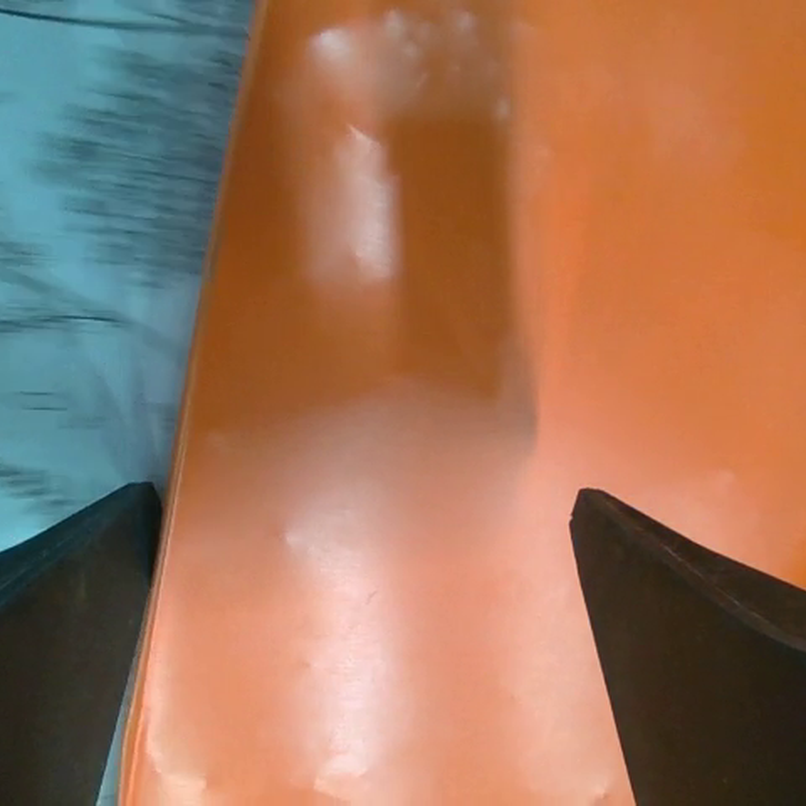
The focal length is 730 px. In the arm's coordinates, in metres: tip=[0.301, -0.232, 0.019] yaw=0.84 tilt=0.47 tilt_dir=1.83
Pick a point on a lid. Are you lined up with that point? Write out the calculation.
Lid: at (454, 336)
Spot straight below the gripper: (354, 470)
Offset right in the picture: about 0.021 m
Offset up in the picture: about 0.031 m
Picture right, in the arm's axes = (cos(yaw), sin(yaw)) = (cos(0.84), sin(0.84)) = (0.667, 0.745)
Picture up, in the arm's axes = (-sin(yaw), cos(yaw)) = (-0.745, 0.667)
Move = offset right * picture right + offset up * picture up = 0.021 * (0.667, 0.745) + 0.031 * (-0.745, 0.667) = (-0.009, 0.036) m
Goal = tip + move = (0.301, -0.232) + (-0.009, 0.036) = (0.292, -0.196) m
Length of the move = sqrt((-0.009)^2 + 0.036^2) = 0.037 m
Lined up (within 0.02 m)? 0.037 >= 0.02, so no
